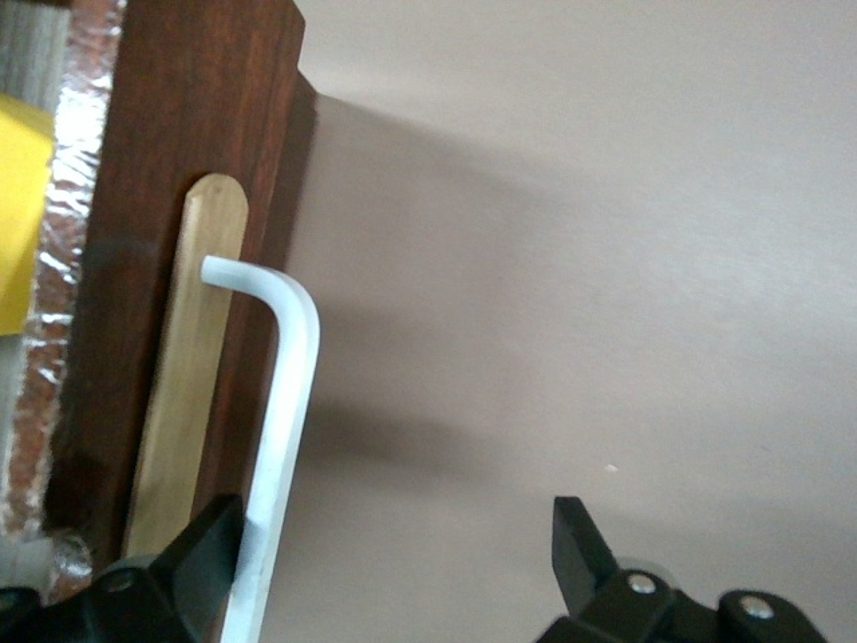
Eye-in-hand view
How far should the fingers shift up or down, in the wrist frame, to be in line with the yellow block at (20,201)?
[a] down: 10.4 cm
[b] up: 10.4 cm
b
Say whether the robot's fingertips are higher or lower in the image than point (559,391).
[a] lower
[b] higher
a
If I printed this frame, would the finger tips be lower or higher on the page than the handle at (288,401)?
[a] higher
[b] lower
b
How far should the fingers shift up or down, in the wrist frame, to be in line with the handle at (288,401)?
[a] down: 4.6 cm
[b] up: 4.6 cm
b
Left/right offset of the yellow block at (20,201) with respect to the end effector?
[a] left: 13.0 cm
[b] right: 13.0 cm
a
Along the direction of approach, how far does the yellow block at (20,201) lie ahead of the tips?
2.0 cm
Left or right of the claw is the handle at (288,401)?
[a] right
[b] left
b
